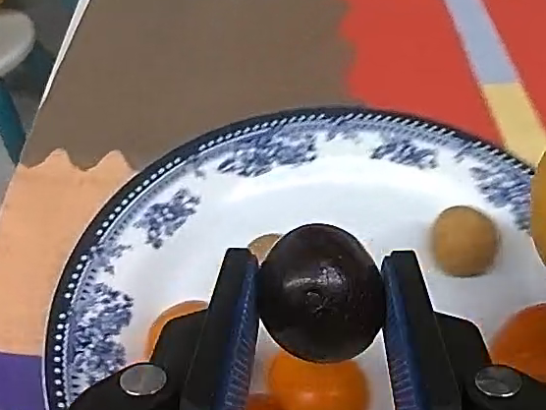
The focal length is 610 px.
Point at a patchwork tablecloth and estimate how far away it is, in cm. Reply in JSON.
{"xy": [425, 37], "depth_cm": 34.8}
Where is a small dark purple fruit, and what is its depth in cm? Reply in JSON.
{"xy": [324, 308], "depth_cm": 10.5}
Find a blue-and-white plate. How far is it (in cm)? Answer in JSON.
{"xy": [91, 263], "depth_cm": 20.7}
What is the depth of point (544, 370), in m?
0.16
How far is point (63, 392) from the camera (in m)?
0.17
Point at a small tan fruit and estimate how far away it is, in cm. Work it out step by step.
Pixel: (464, 241)
Edges: (465, 206), (465, 277)
Apparent size = 277 - 206 = 71 px
Actual size ≈ 2.7 cm
Distance = focal length * actual size / apparent size = 610 * 2.7 / 71 = 23.2 cm
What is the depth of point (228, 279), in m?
0.10
